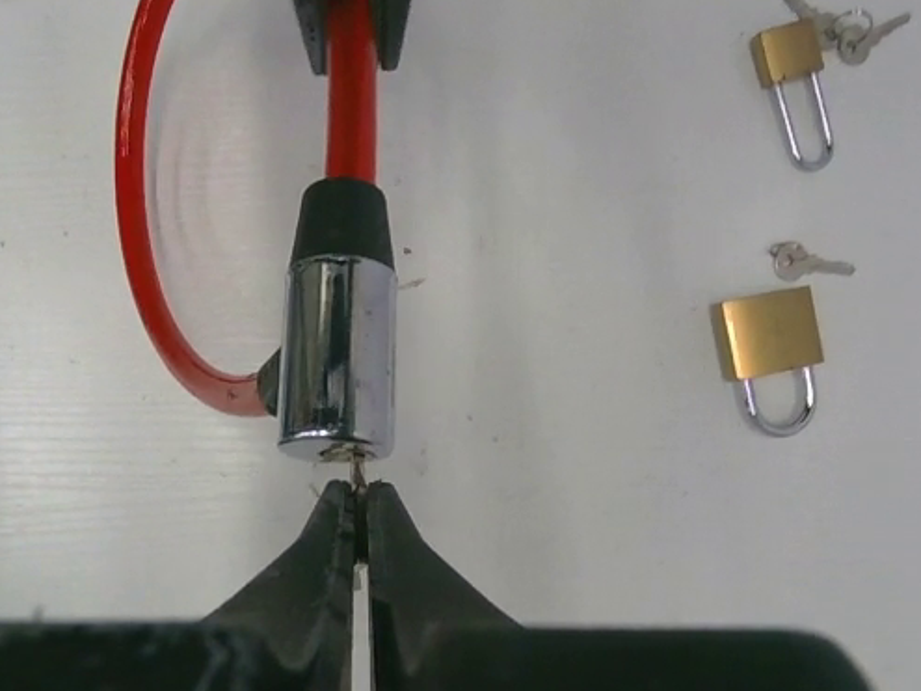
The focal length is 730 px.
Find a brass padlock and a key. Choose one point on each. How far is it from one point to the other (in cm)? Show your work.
Brass padlock: at (767, 332), depth ≈ 35.2 cm
Key: at (797, 263), depth ≈ 36.7 cm
Difference across the image ≈ 4.4 cm
Depth difference = 36.7 - 35.2 = 1.5 cm
Total distance = √(difference across the image² + depth difference²) = √(4.4² + 1.5²) = 4.6 cm
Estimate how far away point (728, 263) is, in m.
0.366
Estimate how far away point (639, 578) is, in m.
0.358
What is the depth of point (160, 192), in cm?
34.4
